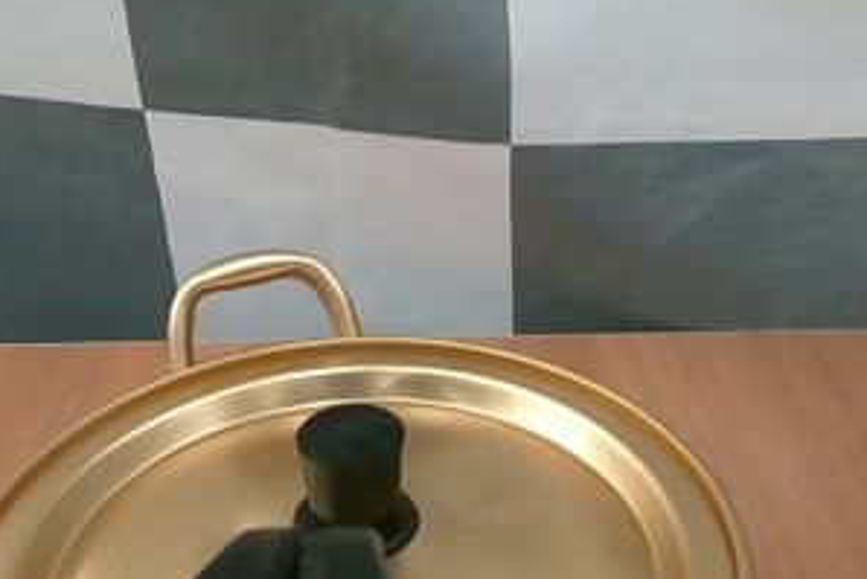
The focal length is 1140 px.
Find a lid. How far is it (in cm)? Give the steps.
Position in the image: (554, 554)
Edge pixels: (14, 484), (748, 566)
Apparent size = sqrt((748 - 14)**2 + (566 - 484)**2) = 739 px
Real size ~ 16.6 cm
Depth = focal length * real size / apparent size = 1140 * 16.6 / 739 = 25.6 cm
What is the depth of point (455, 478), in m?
0.276
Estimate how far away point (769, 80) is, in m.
0.447
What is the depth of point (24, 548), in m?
0.248
